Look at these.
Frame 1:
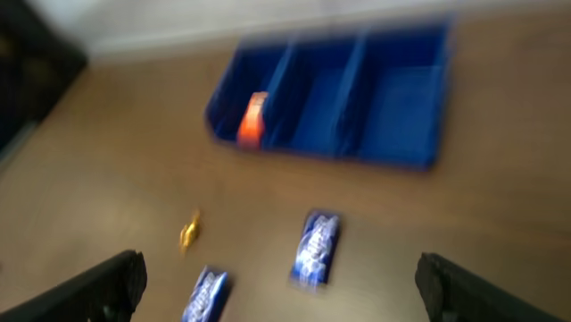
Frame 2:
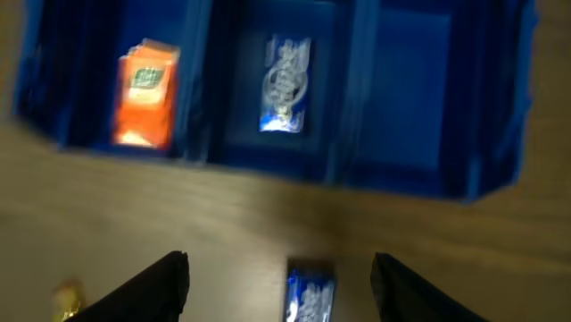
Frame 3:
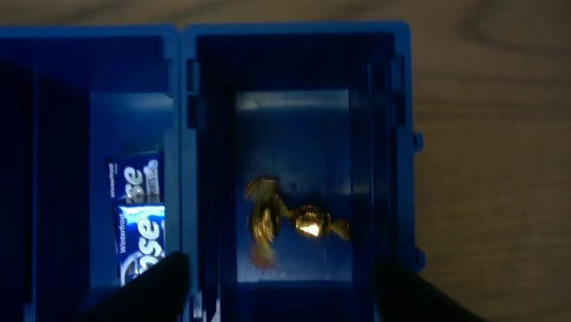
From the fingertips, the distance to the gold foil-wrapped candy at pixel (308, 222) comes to 9 centimetres.
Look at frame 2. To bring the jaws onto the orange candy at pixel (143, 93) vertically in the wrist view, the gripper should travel 2 centimetres up.
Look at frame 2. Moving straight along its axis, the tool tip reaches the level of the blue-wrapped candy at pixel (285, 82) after 15 centimetres.
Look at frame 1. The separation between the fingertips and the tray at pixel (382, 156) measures 25 centimetres.
